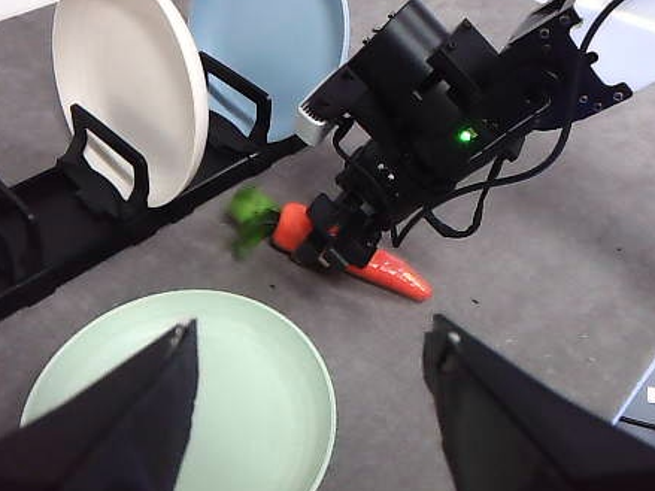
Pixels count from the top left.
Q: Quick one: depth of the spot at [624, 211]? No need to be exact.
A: About 66 cm.
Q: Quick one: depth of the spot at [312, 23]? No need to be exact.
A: About 62 cm.
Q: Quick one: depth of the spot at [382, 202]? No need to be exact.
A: About 47 cm.
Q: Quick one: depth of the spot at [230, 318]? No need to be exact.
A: About 51 cm.
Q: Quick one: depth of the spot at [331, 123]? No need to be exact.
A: About 45 cm.
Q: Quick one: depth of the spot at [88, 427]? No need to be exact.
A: About 9 cm.
